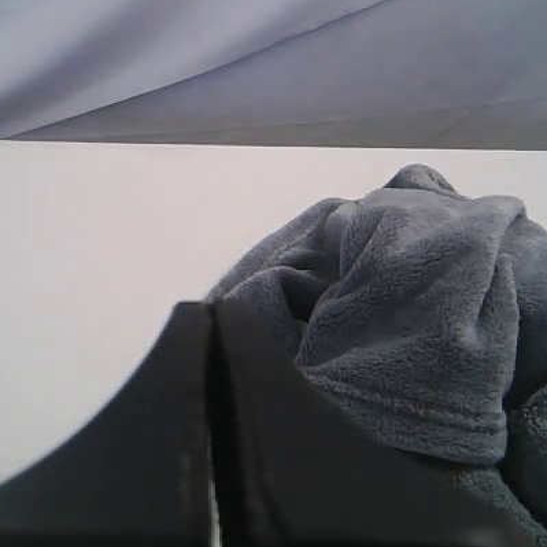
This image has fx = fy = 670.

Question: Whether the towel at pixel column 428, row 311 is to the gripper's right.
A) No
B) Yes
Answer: B

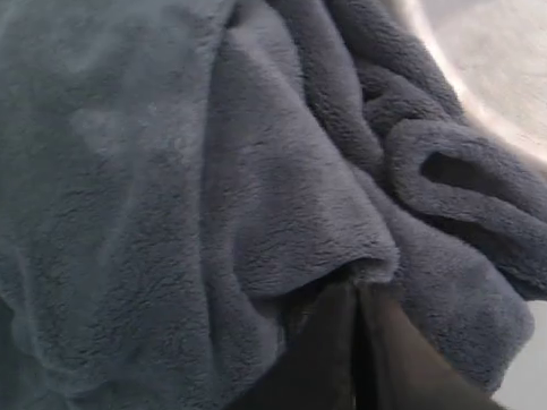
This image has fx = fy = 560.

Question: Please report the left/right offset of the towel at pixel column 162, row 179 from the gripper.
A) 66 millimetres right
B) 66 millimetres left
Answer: B

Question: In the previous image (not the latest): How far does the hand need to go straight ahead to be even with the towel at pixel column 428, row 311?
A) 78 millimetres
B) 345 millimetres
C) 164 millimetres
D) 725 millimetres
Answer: C

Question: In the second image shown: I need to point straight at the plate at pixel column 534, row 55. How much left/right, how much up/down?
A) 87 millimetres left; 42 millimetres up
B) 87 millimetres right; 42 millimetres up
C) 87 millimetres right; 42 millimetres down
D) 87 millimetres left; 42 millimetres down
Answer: B

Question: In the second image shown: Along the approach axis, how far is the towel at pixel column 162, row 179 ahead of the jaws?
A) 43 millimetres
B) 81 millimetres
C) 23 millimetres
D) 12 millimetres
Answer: B

